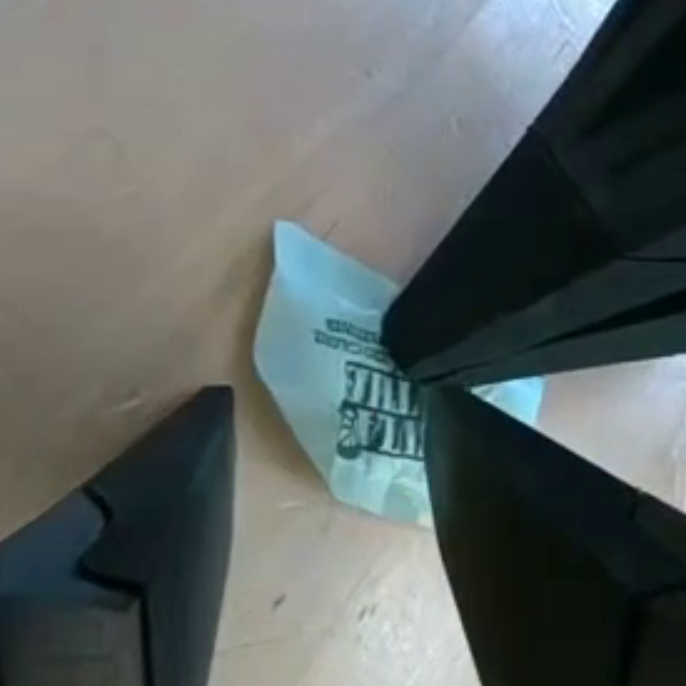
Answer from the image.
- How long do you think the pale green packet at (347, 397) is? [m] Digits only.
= 0.045
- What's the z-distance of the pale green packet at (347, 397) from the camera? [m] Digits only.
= 0.127
